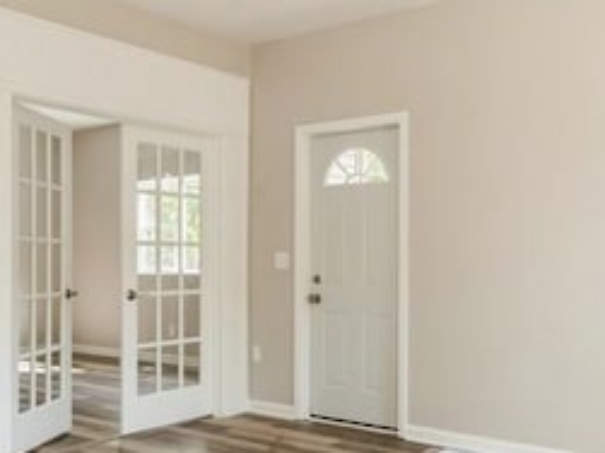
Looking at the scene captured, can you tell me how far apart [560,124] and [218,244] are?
2543 millimetres

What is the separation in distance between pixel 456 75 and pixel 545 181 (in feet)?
2.89

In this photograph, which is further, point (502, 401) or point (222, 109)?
point (222, 109)

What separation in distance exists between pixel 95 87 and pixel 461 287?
8.13 ft

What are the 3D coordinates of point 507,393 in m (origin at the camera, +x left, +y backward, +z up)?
(-1.20, -3.88, -0.97)

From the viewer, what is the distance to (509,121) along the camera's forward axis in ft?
12.9

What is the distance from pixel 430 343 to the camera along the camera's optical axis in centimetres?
423

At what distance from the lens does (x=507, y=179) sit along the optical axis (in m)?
3.94

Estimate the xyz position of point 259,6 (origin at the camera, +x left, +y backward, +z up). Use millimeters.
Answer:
(243, -4497, 1366)

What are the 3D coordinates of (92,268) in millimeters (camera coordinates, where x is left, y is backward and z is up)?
(2394, -8461, -517)

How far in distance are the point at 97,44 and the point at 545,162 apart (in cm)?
272

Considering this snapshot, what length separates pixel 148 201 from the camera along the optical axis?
4870 mm

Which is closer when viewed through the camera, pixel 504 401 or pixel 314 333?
pixel 504 401

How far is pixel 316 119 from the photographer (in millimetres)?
4891

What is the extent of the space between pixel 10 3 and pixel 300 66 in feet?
6.05

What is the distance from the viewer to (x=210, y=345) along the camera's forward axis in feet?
16.8

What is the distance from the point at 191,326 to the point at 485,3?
9.62 feet

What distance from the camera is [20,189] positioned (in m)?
4.27

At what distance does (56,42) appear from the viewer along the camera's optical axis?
4173mm

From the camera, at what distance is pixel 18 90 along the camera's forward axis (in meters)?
3.99
